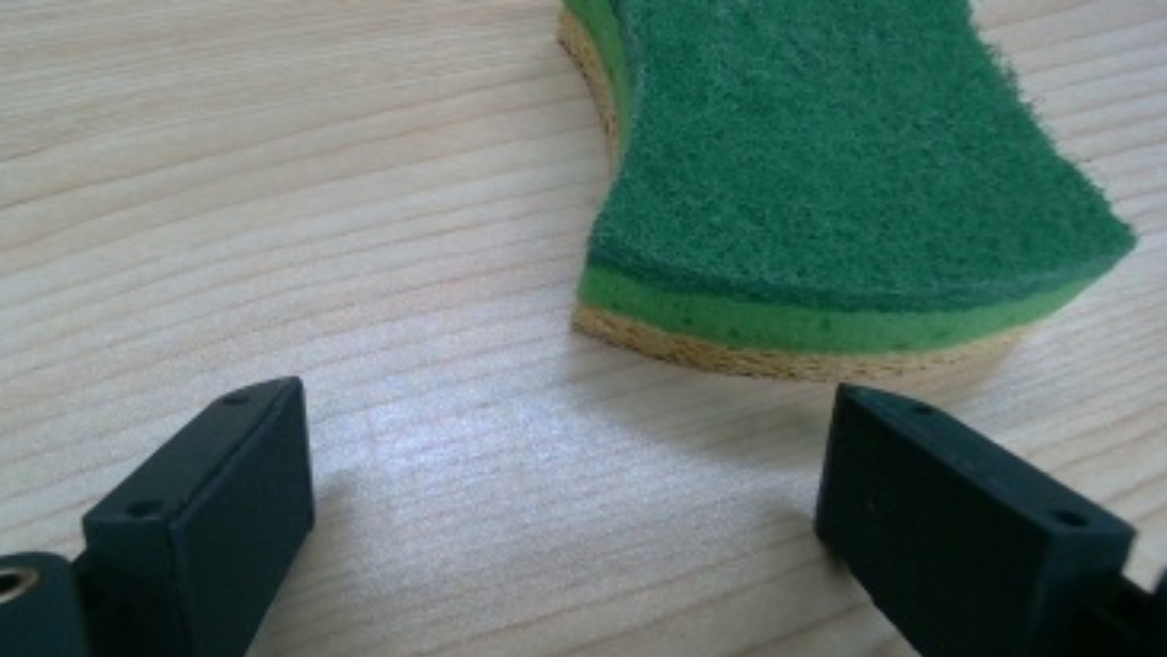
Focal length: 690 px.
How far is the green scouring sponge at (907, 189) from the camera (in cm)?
10.0
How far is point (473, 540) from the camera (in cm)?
10.4
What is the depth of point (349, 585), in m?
0.100
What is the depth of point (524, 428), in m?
0.112
